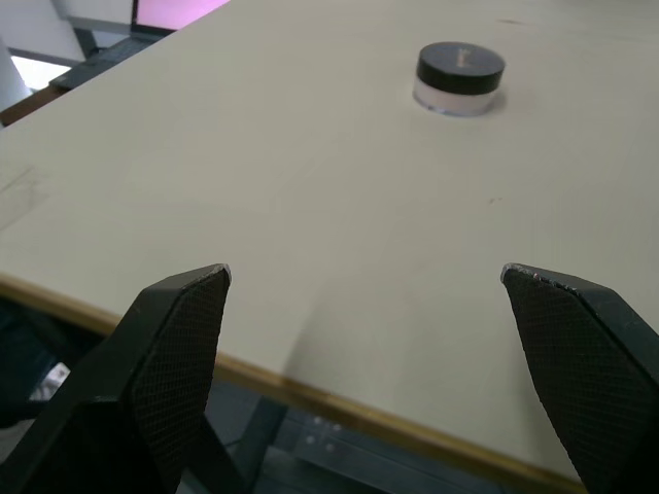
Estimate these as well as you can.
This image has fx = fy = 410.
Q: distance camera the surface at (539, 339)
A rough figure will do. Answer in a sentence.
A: I'd say 0.09 m.
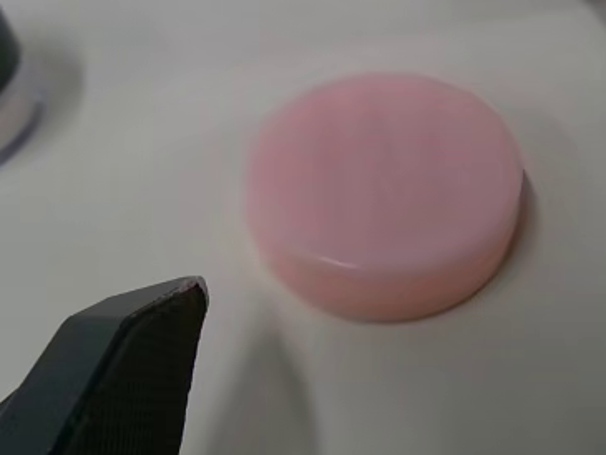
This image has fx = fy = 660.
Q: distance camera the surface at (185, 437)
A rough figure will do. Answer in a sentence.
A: I'd say 0.11 m.
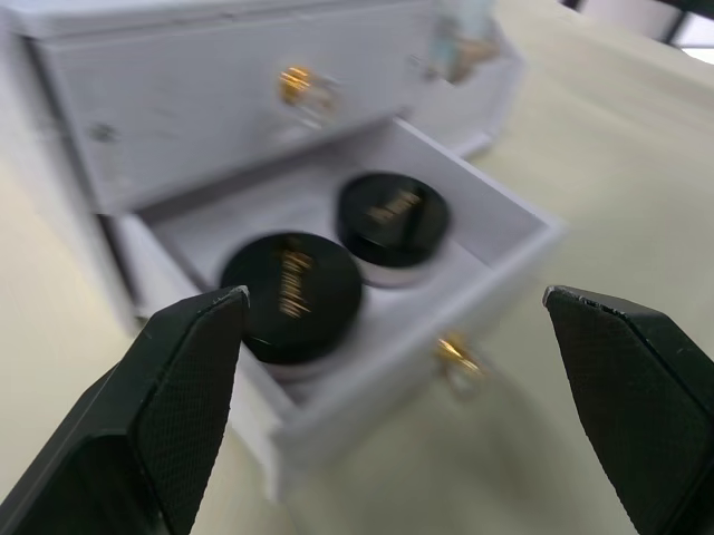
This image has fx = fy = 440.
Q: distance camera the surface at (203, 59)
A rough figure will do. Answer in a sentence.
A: I'd say 0.13 m.
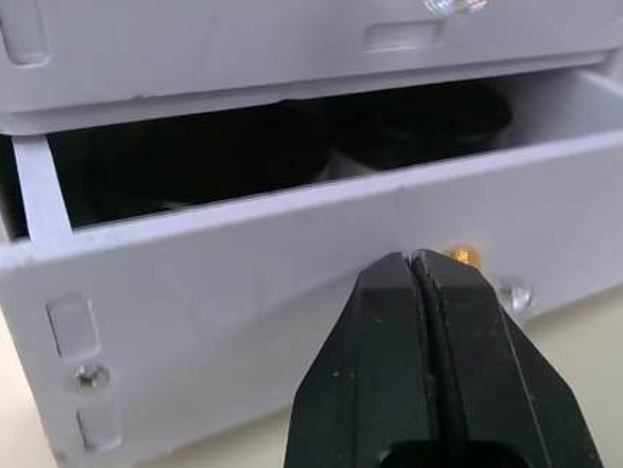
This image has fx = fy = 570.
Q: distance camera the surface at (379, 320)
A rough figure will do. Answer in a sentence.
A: I'd say 0.07 m.
